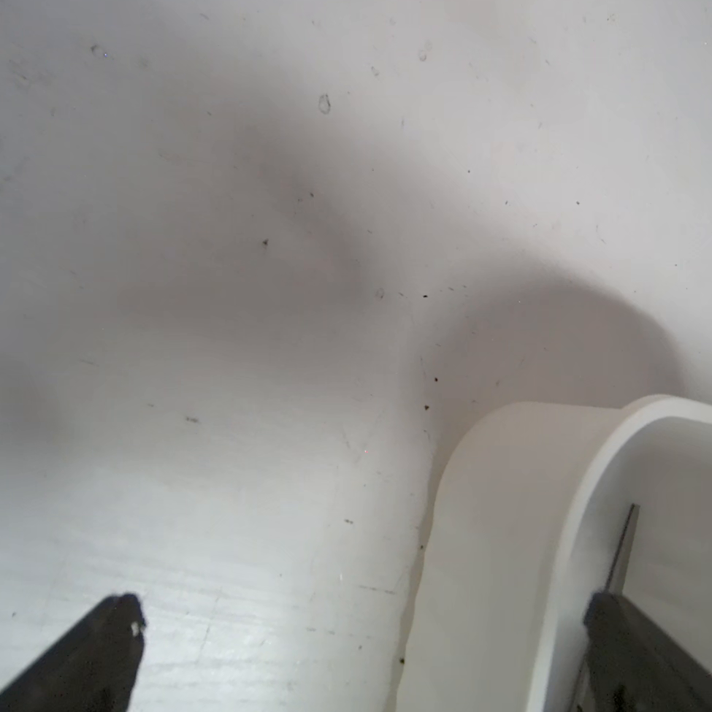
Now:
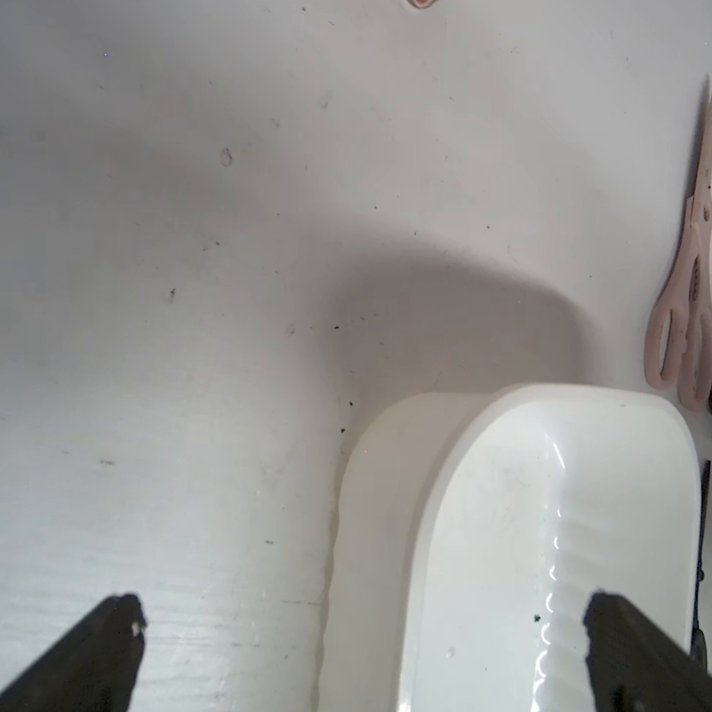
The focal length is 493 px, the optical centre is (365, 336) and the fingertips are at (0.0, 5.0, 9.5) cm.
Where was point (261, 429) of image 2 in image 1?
[345, 398]
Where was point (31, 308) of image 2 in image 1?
[123, 246]
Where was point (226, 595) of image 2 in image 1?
[303, 575]
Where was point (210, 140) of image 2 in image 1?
[309, 84]
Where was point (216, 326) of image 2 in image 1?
[304, 281]
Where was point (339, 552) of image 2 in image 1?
[433, 549]
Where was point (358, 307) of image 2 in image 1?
[447, 276]
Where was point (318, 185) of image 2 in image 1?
[414, 142]
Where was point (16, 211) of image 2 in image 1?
[114, 141]
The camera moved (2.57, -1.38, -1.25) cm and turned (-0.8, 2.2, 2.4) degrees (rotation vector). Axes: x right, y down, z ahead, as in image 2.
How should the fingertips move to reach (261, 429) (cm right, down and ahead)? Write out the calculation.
Match in image 1: (345, 398)
Lens distortion: small
Corrected for the turn = (345, 398) rotated by (0.8, -2.2, -2.4) degrees = (329, 392)
Parallax in x = 329 - 261 = 68 px
Pixels from centre = 329 - 365 = -36 px
Depth = (focal length * move right - pixels from centre * move ahead) / parallax = (493 * 2.57 - (-36) * (-1.25)) / 68 = (1267.01 - 45) / 68 = 1222.01 / 68 = 18.0 cm
Right of the camera ≈ -3.8 cm
Down from the camera ≈ 3.2 cm
Offset = (right, down, depth) - fingertips = (-3.8, 3.2, 18.0) - (0.0, 5.0, 9.5) = (-3.8, -1.8, 8.5) cm
Between the fingers? no
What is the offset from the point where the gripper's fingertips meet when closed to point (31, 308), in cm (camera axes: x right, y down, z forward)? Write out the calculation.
Match in image 1: (123, 246)
Lens distortion: small
Corrected for the turn = (123, 246) rotated by (0.8, -2.2, -2.4) degrees = (95, 248)
Parallax in x = 95 - 31 = 64 px
Pixels from centre = 95 - 365 = -270 px
Depth = (focal length * move right - pixels from centre * move ahead) / parallax = (493 * 2.57 - (-270) * (-1.25)) / 64 = (1267.01 - 337.5) / 64 = 929.51 / 64 = 14.5 cm
Right of the camera = (x - centre x) * depth / focal length = (31 - 365) * 14.5 / 493 = -9.8 cm
Down from the camera = (y - centre y) * depth / focal length = (308 - 336) * 14.5 / 493 = -0.8 cm
Offset = (right, down, depth) - fingertips = (-9.8, -0.8, 14.5) - (0.0, 5.0, 9.5) = (-9.8, -5.8, 5.0) cm
Between the fingers? no
